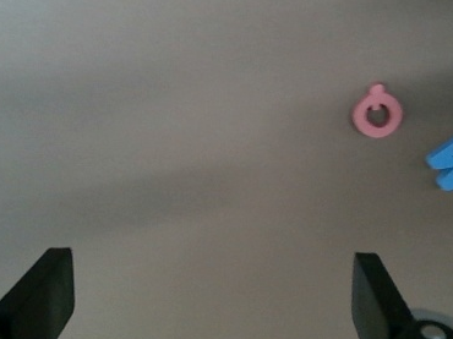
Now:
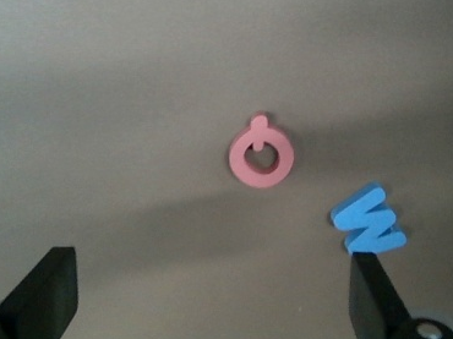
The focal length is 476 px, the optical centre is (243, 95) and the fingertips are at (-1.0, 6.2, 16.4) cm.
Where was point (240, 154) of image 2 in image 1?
[361, 114]
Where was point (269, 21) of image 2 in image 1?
[387, 15]
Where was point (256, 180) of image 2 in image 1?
[373, 132]
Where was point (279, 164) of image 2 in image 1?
[391, 120]
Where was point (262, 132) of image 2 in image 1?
[378, 97]
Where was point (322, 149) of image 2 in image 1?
[424, 108]
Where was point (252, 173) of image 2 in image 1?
[371, 127]
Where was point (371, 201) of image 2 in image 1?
out of view
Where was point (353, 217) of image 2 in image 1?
[444, 159]
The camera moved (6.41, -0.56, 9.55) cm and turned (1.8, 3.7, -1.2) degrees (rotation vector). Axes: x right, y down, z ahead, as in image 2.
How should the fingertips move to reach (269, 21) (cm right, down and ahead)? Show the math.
In image 1: (387, 15)
Lens distortion: small
Corrected for the turn = (387, 15) rotated by (-1.8, -3.7, 1.2) degrees = (355, 34)
Shift in x = 355 - 269 = 86 px
Pixels from centre = 355 - 243 = 112 px
Depth = (focal length * move right - pixels from centre * move ahead) / shift = (476 * 6.41 - 112 * 9.55) / 86 = (3051.16 - 1069.6) / 86 = 1981.56 / 86 = 23.0 cm
Right of the camera = (x - centre x) * depth / focal length = (269 - 243) * 23.0 / 476 = 1.3 cm
Down from the camera = (y - centre y) * depth / focal length = (21 - 95) * 23.0 / 476 = -3.6 cm
From the fingertips = (right, down, depth) - fingertips = (1.3, -3.6, 23.0) - (-1.0, 6.2, 16.4) = (2.3, -9.8, 6.6) cm
Between the fingers? no
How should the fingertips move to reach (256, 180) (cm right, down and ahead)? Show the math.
In image 1: (373, 132)
Lens distortion: small
Corrected for the turn = (373, 132) rotated by (-1.8, -3.7, 1.2) degrees = (340, 149)
Shift in x = 340 - 256 = 84 px
Pixels from centre = 340 - 243 = 97 px
Depth = (focal length * move right - pixels from centre * move ahead) / shift = (476 * 6.41 - 97 * 9.55) / 84 = (3051.16 - 926.35) / 84 = 2124.81 / 84 = 25.3 cm
Right of the camera = (x - centre x) * depth / focal length = (256 - 243) * 25.3 / 476 = 0.7 cm
Down from the camera = (y - centre y) * depth / focal length = (180 - 95) * 25.3 / 476 = 4.5 cm
From the fingertips = (right, down, depth) - fingertips = (0.7, 4.5, 25.3) - (-1.0, 6.2, 16.4) = (1.7, -1.7, 8.9) cm
Between the fingers? no
